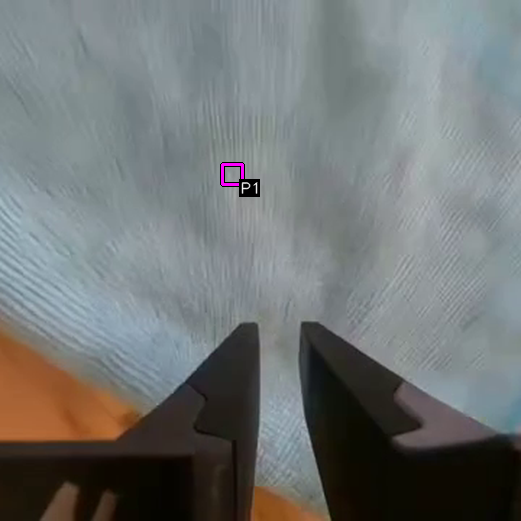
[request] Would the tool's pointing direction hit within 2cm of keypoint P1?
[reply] no
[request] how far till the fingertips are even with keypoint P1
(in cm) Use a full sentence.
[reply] Along the gripper's pointing direction, keypoint P1 lies ahead of the fingertips by 3cm.
